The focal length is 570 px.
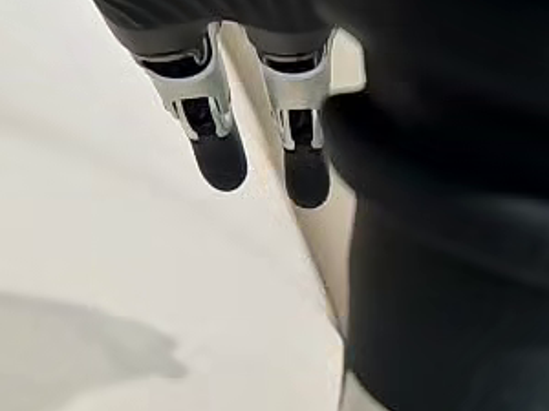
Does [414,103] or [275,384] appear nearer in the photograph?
[414,103]

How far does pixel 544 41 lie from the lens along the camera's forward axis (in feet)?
0.15

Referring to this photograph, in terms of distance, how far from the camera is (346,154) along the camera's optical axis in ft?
0.20

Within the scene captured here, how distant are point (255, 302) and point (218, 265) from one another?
30 mm

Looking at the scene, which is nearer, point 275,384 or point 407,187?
point 407,187

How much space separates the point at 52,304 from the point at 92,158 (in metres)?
0.11

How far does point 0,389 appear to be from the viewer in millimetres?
226

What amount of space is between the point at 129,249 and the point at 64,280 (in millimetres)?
41

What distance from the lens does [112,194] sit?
33.5 cm

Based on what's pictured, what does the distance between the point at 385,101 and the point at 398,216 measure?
0.01m

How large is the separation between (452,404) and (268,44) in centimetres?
11.0

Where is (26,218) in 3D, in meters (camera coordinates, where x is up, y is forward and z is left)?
(-0.008, 0.294, 0.117)

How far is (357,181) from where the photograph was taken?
6.0 centimetres

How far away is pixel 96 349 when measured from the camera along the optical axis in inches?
10.03

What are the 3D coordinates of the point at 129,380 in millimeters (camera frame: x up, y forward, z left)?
(-77, 250, 64)

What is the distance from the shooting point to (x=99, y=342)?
0.26 metres

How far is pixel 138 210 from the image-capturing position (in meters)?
0.33

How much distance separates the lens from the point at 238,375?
279mm

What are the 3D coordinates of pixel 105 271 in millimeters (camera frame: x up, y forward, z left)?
(-33, 291, 82)

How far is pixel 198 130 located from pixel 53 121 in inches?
7.93
